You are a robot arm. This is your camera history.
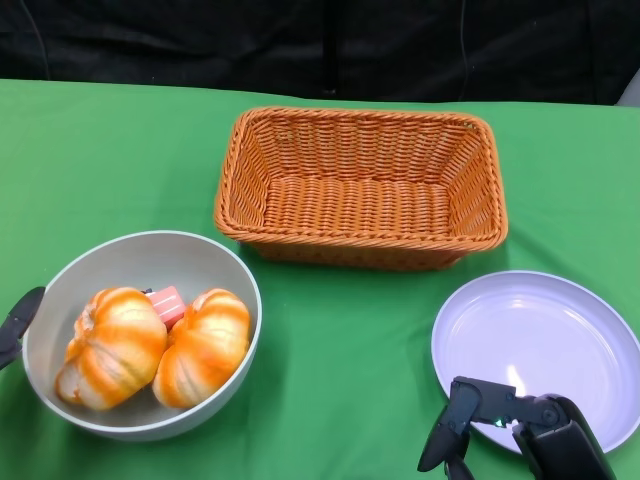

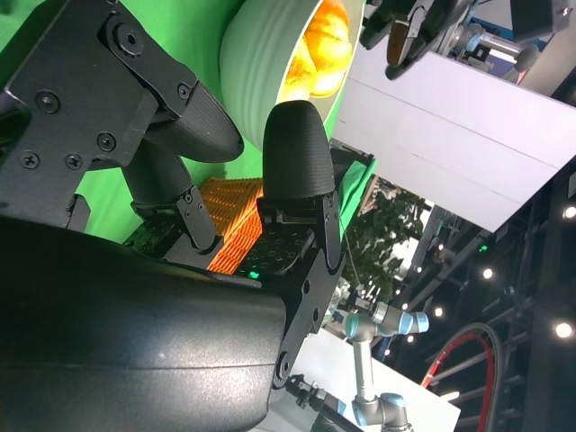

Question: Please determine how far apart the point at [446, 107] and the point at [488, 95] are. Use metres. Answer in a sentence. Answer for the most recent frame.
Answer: The distance is about 0.25 meters.

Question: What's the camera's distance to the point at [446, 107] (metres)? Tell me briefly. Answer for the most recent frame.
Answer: Approximately 2.31 meters.

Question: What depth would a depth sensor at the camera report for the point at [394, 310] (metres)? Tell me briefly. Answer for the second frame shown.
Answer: Estimated at 1.26 meters.

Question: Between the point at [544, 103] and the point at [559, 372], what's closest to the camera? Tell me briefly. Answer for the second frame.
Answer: Looks like the point at [544, 103].

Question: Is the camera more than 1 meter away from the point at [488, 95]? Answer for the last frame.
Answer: yes

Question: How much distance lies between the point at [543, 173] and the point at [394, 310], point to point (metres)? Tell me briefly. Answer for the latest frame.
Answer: 1.74 meters or so.

